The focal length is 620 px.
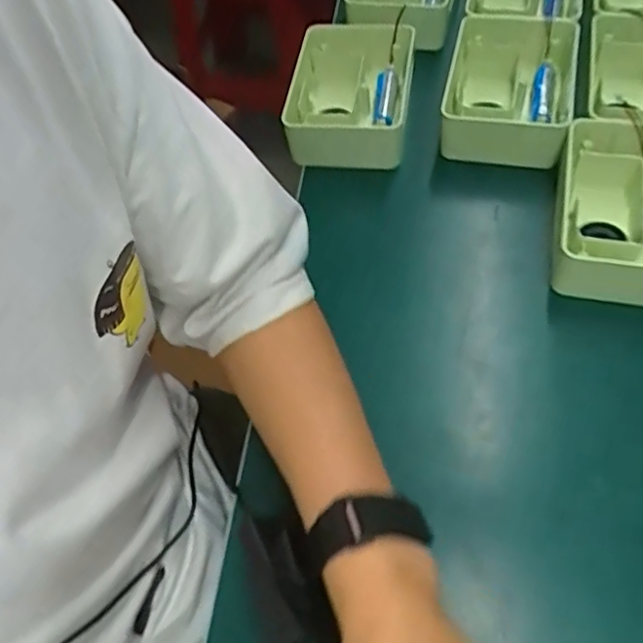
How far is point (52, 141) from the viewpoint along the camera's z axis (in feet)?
0.85

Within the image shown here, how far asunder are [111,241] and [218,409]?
1.087 ft

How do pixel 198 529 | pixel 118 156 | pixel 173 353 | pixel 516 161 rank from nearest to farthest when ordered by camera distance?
pixel 118 156 → pixel 198 529 → pixel 516 161 → pixel 173 353

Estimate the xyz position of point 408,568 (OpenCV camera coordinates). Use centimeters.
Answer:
(4.2, 11.8, 29.4)

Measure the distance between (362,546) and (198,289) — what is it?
170 mm

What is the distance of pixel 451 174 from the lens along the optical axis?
58.5 cm

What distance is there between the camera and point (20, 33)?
238 mm

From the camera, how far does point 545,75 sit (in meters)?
0.56

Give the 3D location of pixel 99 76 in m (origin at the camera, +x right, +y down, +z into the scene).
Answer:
(-0.098, -0.108, 0.272)

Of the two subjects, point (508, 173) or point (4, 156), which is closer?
point (4, 156)

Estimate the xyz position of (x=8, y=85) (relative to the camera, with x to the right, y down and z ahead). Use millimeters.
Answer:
(-121, -91, 238)

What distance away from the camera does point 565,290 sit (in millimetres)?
471

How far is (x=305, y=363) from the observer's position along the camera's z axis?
37.5 cm

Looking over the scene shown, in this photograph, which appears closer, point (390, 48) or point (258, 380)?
point (258, 380)

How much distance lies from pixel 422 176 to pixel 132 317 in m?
0.38

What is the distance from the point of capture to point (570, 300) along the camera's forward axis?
1.559 feet

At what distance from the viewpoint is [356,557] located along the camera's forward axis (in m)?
0.29

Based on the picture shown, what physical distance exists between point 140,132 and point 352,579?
0.787ft

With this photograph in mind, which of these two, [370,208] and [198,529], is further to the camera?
[370,208]

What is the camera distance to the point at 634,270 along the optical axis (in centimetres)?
42.4

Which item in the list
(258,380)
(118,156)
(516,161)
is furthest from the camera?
(516,161)

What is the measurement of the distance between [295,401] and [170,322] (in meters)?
0.11

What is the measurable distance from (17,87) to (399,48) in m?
0.44
